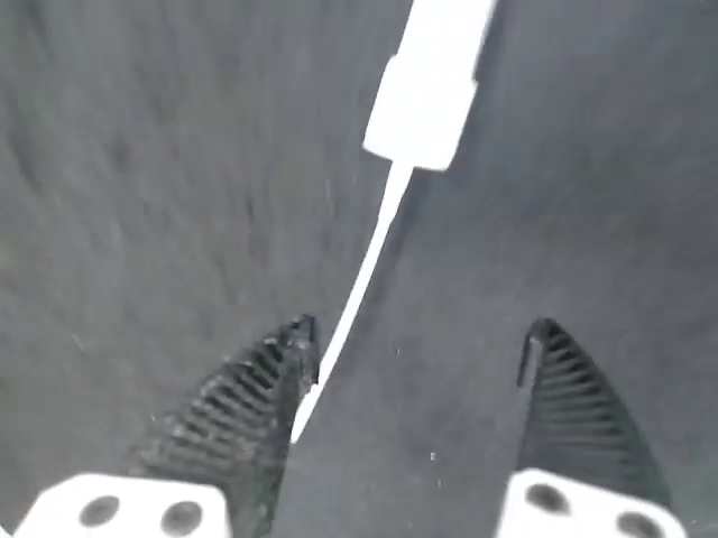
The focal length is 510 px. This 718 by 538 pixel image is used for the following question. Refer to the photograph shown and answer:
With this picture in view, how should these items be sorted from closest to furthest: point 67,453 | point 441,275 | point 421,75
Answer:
1. point 421,75
2. point 441,275
3. point 67,453

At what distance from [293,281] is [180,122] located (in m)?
0.06

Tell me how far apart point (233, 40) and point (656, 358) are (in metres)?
0.16

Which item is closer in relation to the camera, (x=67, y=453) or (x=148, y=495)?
(x=148, y=495)

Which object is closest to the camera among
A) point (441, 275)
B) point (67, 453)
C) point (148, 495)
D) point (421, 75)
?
point (148, 495)

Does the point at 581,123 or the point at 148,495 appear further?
the point at 581,123

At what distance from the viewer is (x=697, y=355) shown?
0.16 meters

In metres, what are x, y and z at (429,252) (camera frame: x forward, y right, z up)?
(0.149, 0.023, 0.003)

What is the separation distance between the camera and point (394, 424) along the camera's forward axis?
178mm

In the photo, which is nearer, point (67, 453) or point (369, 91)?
point (369, 91)

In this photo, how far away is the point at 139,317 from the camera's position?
0.16 metres

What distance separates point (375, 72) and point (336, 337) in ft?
0.27

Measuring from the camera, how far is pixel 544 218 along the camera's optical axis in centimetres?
14.3

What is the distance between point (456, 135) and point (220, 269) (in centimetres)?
7.9

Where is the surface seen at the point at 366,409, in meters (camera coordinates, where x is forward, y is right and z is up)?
(0.176, 0.005, -0.051)

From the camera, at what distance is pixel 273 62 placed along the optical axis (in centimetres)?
12.8

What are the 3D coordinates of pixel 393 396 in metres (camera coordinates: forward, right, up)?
(0.173, 0.014, -0.045)

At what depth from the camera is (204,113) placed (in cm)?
13.4

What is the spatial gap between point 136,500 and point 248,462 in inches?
0.72

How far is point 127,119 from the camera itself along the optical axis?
0.445 feet

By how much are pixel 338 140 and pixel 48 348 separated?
11.9 cm

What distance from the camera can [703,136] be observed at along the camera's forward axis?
13.1 cm

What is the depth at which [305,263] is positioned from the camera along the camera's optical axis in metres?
0.15
